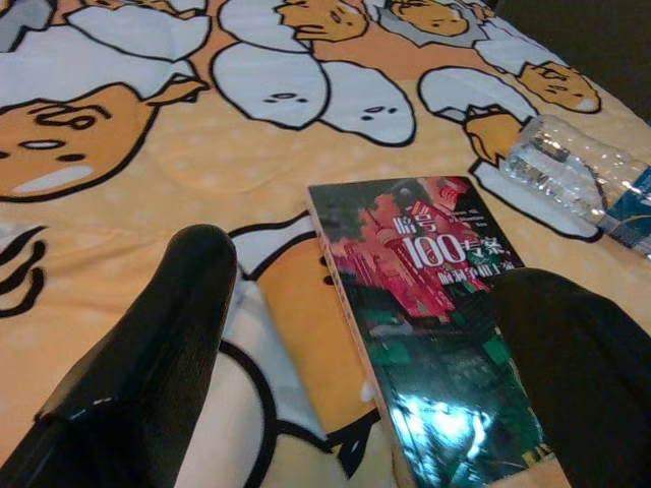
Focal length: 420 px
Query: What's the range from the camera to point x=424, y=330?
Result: 239 mm.
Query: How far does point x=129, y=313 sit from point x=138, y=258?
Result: 162 mm.
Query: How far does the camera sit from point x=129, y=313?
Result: 68 mm.
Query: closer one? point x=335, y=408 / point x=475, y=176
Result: Point x=335, y=408.
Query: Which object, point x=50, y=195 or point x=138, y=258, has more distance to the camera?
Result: Point x=50, y=195.
